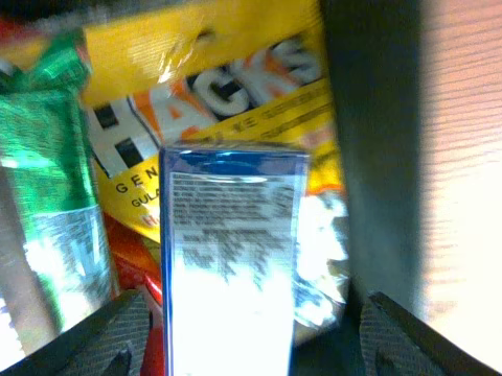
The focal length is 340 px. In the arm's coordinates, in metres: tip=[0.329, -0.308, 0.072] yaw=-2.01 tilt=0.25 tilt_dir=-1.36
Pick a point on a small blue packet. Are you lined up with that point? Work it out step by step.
Small blue packet: pixel (231, 183)
Where the gripper would land: (247, 308)
Offset right in the picture: about -0.006 m
Offset up in the picture: about 0.038 m
Picture right, in the arm's axes = (cos(yaw), sin(yaw)) = (cos(-2.01), sin(-2.01)) = (-0.425, -0.905)
Picture up, in the arm's axes = (-sin(yaw), cos(yaw)) = (0.905, -0.425)
Move = offset right * picture right + offset up * picture up = -0.006 * (-0.425, -0.905) + 0.038 * (0.905, -0.425) = (0.037, -0.011) m
Goal = tip + move = (0.329, -0.308) + (0.037, -0.011) = (0.366, -0.319) m
Length of the move = sqrt(0.037^2 + (-0.011)^2) = 0.039 m
Lined up (within 0.02 m)? 0.039 >= 0.02, so no
